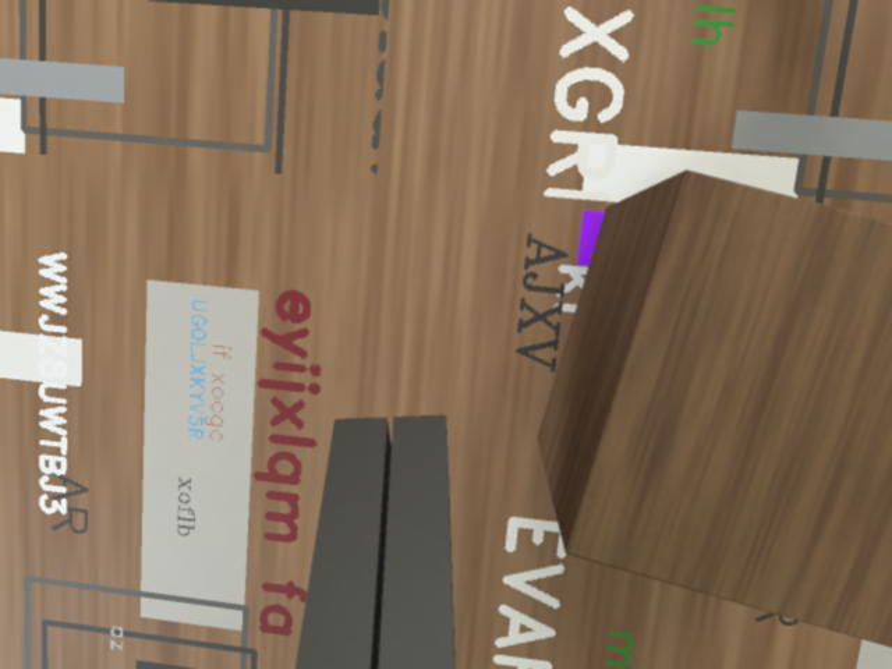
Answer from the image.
end effector lateral offset to the cube (inches): right 1.9
the point at 42,442 side-to-side offset relative to the gripper (inches): left 3.7
fingers to the point at 42,442 forward along the approach axis (inches): 1.3
